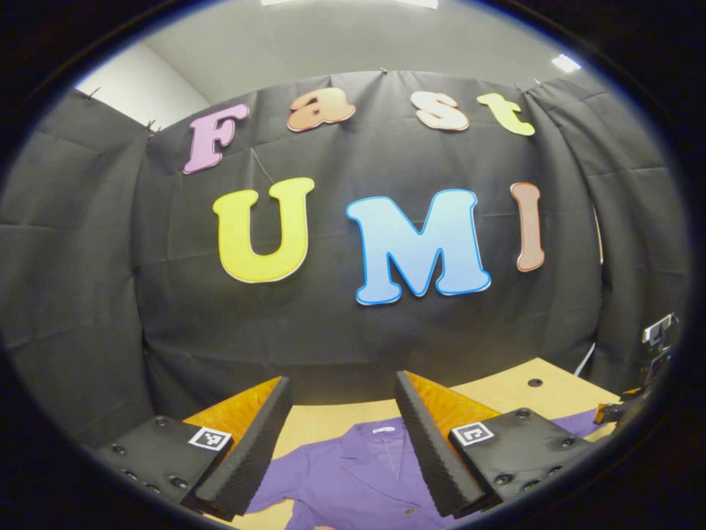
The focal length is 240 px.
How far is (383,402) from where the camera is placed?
2.082 ft

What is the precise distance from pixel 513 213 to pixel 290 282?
80.9 cm

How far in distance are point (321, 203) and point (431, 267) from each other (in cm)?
41.2

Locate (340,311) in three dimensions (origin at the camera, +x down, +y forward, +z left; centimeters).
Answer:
(15.5, 68.3, 3.7)

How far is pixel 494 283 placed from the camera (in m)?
0.66

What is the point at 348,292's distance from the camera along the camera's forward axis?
27.07 inches

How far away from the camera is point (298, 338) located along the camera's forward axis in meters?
0.68

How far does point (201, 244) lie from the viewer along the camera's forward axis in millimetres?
742

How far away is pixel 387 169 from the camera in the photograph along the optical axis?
722 millimetres

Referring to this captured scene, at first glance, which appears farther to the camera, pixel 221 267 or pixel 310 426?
pixel 221 267

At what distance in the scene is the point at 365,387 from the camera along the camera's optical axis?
2.139 feet

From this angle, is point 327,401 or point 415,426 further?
point 327,401

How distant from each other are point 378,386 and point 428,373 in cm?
16.6

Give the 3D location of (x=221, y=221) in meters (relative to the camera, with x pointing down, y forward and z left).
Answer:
(-0.184, 0.748, 0.475)

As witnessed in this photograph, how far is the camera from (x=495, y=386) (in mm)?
584

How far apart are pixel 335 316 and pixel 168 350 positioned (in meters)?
0.77

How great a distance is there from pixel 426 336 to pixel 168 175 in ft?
4.31

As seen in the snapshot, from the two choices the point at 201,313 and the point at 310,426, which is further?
the point at 201,313

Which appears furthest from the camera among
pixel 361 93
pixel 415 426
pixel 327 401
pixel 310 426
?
pixel 361 93

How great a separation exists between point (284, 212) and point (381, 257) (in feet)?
1.17

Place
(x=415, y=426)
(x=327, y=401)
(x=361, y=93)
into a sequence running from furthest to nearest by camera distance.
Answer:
(x=361, y=93), (x=327, y=401), (x=415, y=426)

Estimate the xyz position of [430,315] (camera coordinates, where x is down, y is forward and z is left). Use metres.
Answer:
(0.168, 0.659, -0.232)

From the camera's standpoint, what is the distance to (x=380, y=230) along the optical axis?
0.69 meters
